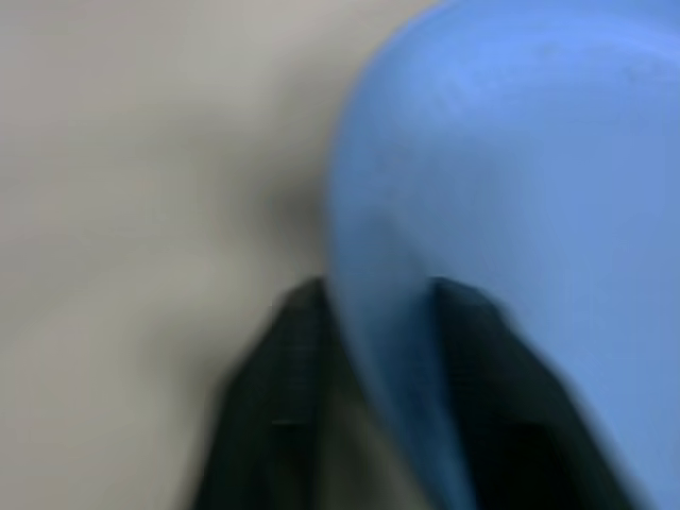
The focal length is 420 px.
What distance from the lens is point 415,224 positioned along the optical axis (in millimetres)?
103

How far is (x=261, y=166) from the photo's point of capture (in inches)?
4.09

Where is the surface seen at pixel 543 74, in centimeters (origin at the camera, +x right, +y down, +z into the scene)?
(6.3, -5.7, 13.0)

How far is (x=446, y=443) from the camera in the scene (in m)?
0.07

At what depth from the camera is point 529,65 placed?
128 mm

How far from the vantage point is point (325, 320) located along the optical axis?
7.6 cm

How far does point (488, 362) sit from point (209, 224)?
0.217 ft

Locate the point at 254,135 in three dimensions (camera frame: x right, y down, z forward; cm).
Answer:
(-2.2, -3.1, 10.8)

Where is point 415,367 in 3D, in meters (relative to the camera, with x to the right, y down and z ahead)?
(0.015, 0.022, 0.082)

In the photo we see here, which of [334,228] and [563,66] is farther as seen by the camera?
[563,66]

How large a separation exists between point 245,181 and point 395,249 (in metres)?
0.04

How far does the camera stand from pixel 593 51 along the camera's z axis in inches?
5.34

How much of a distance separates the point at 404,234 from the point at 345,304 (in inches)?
1.00

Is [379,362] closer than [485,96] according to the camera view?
Yes

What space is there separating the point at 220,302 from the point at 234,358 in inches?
0.51

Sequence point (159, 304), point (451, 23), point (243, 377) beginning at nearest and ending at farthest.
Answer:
1. point (243, 377)
2. point (159, 304)
3. point (451, 23)

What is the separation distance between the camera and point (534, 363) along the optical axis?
2.74 inches

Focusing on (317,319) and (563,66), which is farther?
(563,66)

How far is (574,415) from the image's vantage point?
64mm

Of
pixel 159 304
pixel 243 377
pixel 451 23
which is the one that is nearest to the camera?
pixel 243 377

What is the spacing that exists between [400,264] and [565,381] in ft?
0.14

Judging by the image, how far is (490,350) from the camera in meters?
0.07
